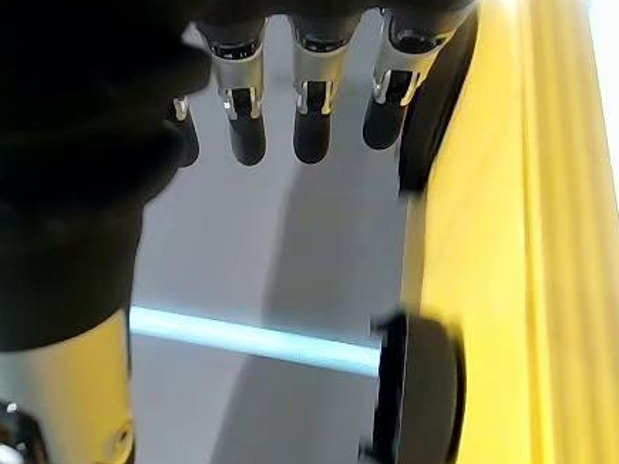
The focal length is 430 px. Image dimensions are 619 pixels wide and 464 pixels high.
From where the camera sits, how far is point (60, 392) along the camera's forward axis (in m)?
0.080

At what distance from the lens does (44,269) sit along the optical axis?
61 millimetres

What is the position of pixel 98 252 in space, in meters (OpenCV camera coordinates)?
(-0.033, 0.003, 0.065)

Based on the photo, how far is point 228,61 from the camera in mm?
150

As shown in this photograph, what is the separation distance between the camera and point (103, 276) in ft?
0.227

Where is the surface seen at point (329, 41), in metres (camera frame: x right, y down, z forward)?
(0.006, -0.059, 0.135)

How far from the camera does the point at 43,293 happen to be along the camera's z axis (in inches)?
2.52

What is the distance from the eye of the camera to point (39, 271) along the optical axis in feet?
0.201

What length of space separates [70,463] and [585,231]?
0.267 meters

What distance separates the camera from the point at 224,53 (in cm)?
13.7

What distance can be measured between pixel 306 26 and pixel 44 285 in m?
0.091

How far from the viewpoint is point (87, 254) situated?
2.49 inches

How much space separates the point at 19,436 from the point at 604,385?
23.8cm

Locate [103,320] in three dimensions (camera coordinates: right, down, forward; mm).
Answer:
(-37, 16, 75)

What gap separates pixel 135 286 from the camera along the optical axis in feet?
3.585

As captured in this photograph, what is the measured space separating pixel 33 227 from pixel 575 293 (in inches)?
9.97
